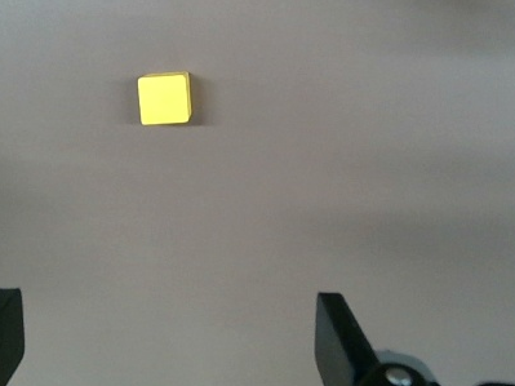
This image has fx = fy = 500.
Please tell me the depth of the yellow block as seen from the camera. [centimetres]
51.7

What is the two-direction offset between the gripper axis and the yellow block? [centimetres] Count right and down as positive.
(-2.8, -4.1)

